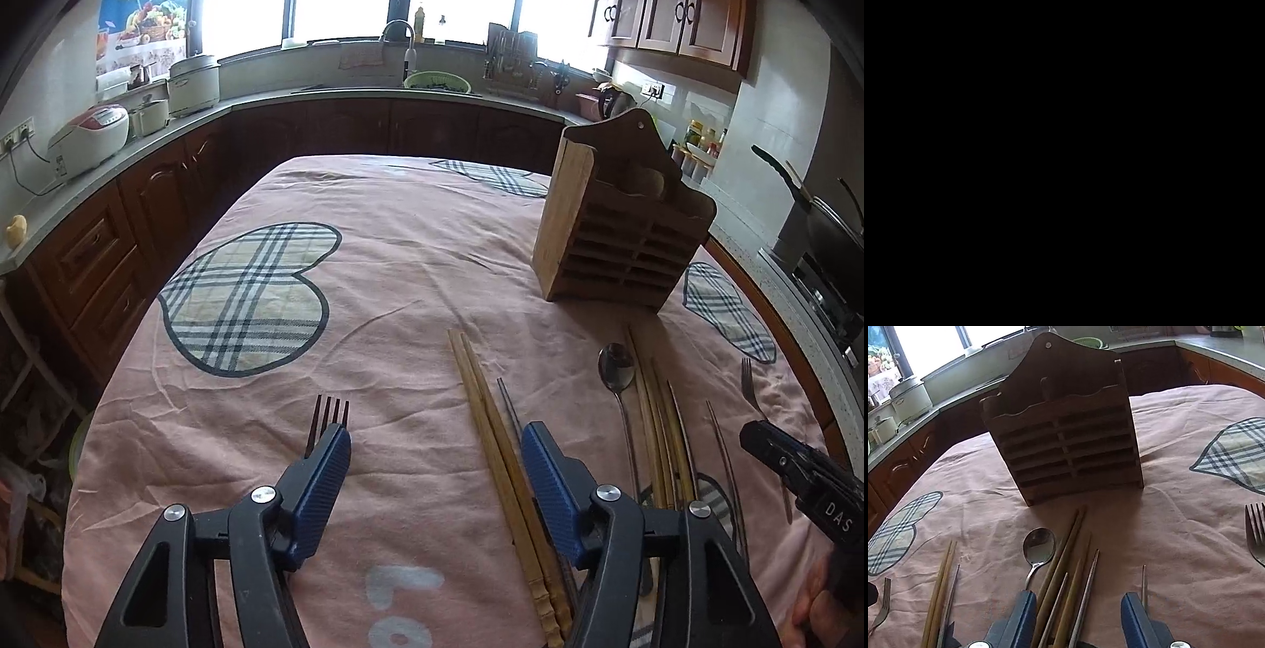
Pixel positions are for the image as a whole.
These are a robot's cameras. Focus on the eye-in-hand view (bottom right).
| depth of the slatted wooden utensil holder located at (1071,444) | 25.5cm |
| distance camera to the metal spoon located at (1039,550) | 23.3cm |
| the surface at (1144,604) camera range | 15.3cm |
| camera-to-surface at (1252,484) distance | 21.6cm |
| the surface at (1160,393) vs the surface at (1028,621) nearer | the surface at (1028,621) |
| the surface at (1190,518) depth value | 21.0cm |
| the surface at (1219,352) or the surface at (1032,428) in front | the surface at (1032,428) |
